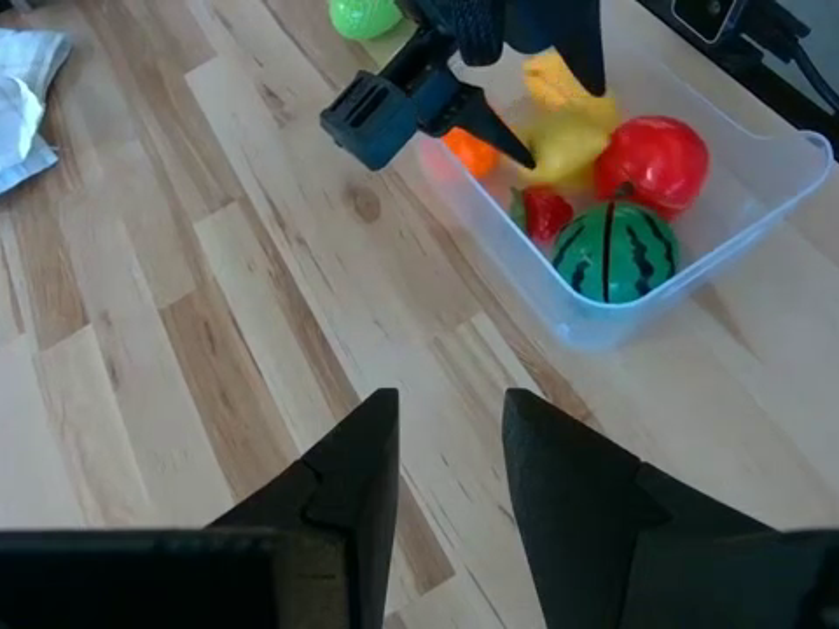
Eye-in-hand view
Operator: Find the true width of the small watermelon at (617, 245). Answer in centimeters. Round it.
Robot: about 5 cm
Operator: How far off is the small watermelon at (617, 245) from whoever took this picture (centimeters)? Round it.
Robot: about 28 cm
